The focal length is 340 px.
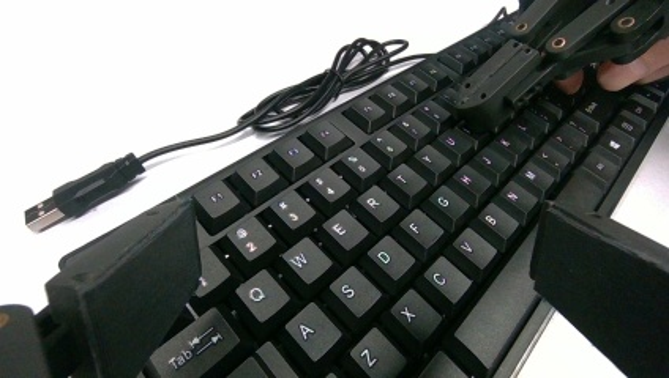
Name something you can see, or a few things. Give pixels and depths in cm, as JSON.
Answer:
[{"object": "keyboard", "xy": [379, 237], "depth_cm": 13.5}]

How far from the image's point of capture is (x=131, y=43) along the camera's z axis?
22.0 cm

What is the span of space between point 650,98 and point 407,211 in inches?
7.79

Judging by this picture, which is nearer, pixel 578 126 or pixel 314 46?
pixel 578 126

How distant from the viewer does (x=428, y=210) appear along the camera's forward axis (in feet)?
0.467

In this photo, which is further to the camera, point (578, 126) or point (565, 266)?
point (578, 126)

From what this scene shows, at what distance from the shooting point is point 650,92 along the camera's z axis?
0.724 ft

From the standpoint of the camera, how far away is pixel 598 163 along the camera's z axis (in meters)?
0.172

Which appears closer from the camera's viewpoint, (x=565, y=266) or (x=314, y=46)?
(x=565, y=266)

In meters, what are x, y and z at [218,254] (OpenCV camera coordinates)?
(-0.040, 0.023, 0.118)

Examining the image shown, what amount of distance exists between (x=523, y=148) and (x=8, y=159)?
243 millimetres

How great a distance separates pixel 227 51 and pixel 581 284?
8.96 inches

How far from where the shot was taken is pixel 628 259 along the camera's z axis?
0.063 m

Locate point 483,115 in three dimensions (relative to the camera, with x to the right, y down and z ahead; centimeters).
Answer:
(7.2, -3.5, 16.5)

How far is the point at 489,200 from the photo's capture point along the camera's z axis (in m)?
0.153

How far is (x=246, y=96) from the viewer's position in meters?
0.201

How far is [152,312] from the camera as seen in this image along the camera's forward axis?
70mm

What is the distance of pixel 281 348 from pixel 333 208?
0.178 ft
